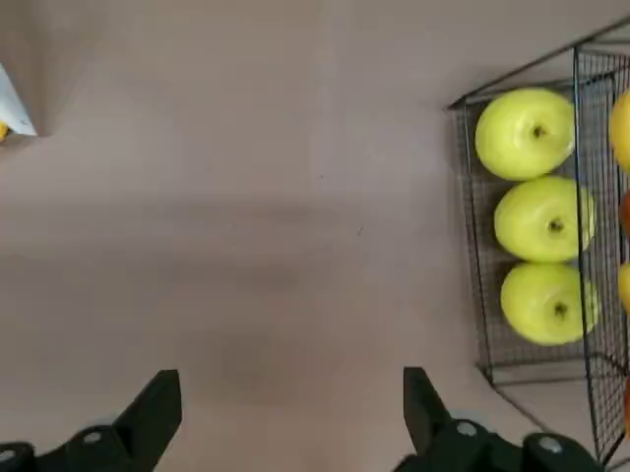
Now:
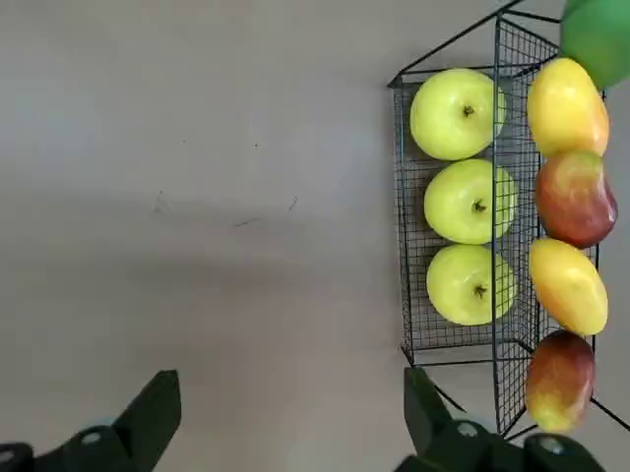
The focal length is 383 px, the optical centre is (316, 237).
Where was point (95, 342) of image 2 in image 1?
[185, 367]
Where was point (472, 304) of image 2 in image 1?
[553, 323]
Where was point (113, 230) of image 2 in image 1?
[195, 264]
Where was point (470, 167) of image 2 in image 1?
[543, 187]
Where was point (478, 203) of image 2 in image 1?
[555, 221]
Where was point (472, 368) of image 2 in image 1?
[557, 387]
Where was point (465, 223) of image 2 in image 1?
[540, 242]
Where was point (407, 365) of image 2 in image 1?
[485, 382]
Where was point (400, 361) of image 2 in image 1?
[477, 378]
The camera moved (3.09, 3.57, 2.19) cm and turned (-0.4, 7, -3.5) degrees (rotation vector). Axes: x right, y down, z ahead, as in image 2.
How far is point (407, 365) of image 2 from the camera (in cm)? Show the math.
Same point in image 1: (485, 382)
Lens distortion: small
With the camera's turn undone = (485, 382) rotated by (0.4, -7, 3.5) degrees = (423, 381)
Disparity in x = 423 - 407 = 16 px
Pixels from centre = 423 - 316 = 107 px
Depth = (focal length * move right - pixels from centre * move ahead) / disparity = (383 * 3.09 - 107 * 2.19) / 16 = (1183.47 - 234.33) / 16 = 949.14 / 16 = 59.3 cm
